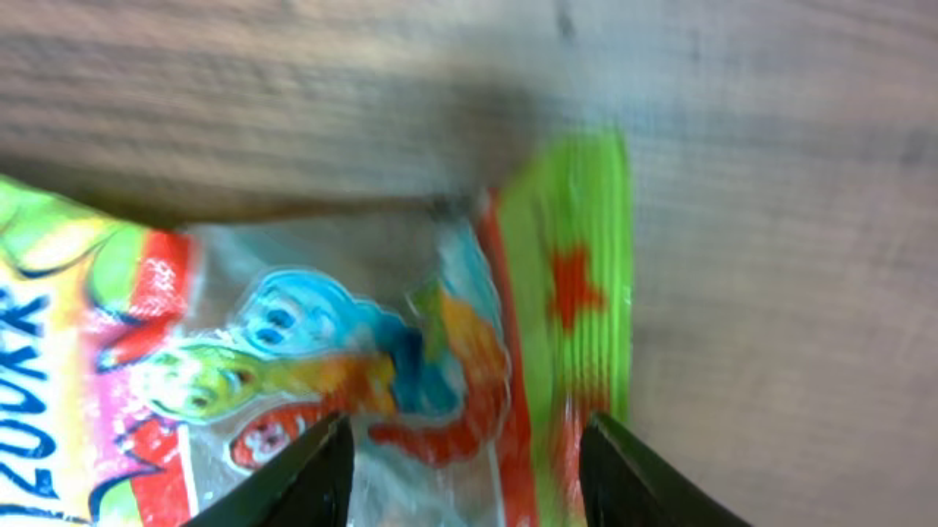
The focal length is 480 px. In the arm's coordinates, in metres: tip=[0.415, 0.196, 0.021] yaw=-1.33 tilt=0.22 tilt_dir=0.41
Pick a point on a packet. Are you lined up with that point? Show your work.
Packet: pixel (425, 322)
Where the gripper would land: (465, 409)
Offset right in the picture ≈ -0.009 m
Offset up in the picture ≈ 0.019 m
Picture right, in the arm's axes = (cos(yaw), sin(yaw)) = (cos(-1.33), sin(-1.33)) = (0.238, -0.971)
Picture up, in the arm's axes = (-sin(yaw), cos(yaw)) = (0.971, 0.238)
Move = offset right × picture right + offset up × picture up = -0.009 × (0.238, -0.971) + 0.019 × (0.971, 0.238) = (0.016, 0.013) m
New position = tip + move = (0.415, 0.196) + (0.016, 0.013) = (0.431, 0.209) m
Distance to move = √(0.016² + 0.013²) = 0.021 m
Lined up (within 0.02 m)? 0.021 ≥ 0.02, so no
